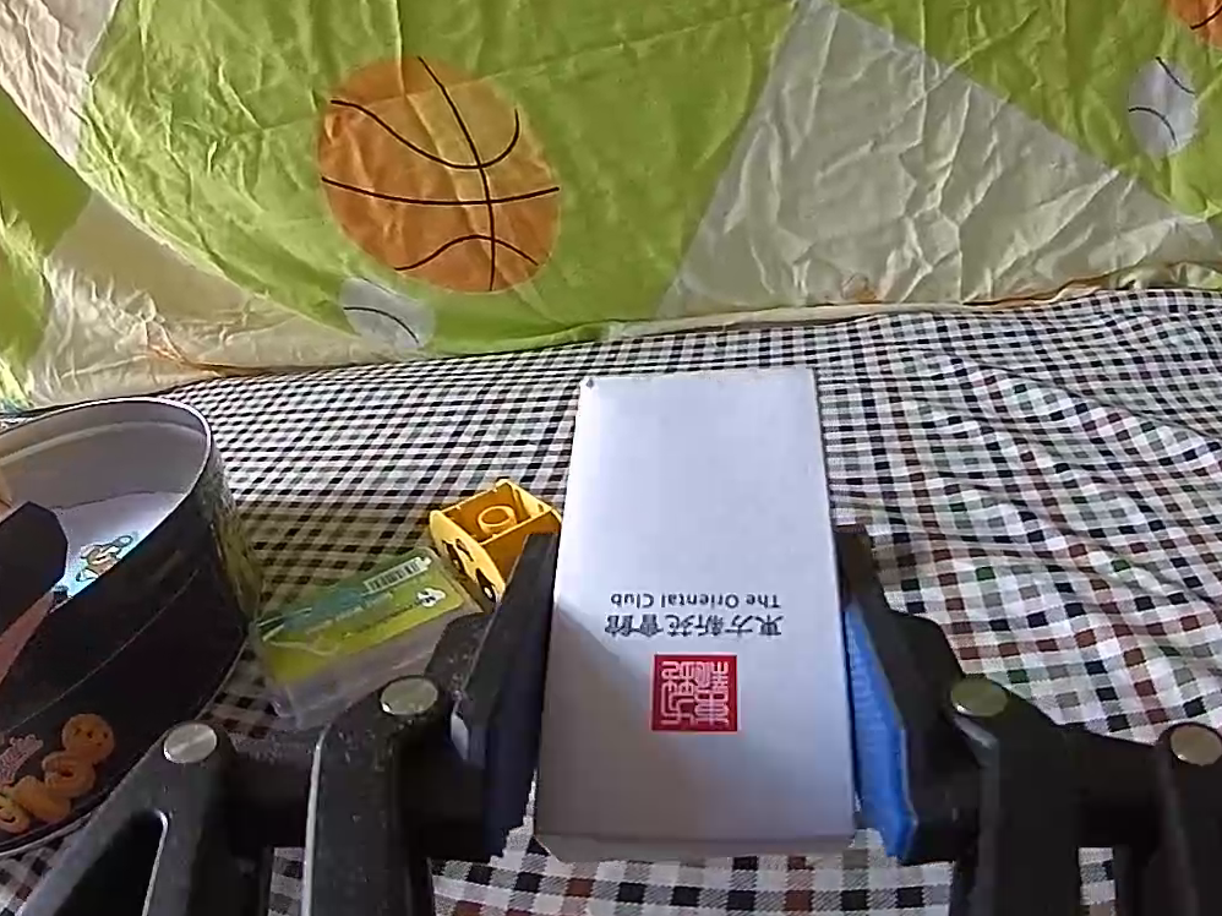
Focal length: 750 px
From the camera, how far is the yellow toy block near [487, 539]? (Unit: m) 0.256 m from the camera.
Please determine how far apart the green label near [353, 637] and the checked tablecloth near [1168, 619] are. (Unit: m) roughly 0.271 m
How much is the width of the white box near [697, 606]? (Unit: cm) Around 4.0 cm across.
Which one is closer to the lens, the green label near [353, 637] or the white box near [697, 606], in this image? The white box, I think.
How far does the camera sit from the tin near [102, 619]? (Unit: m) Depth: 0.174 m.
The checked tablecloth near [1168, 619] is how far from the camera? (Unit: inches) It's about 8.1 in away.
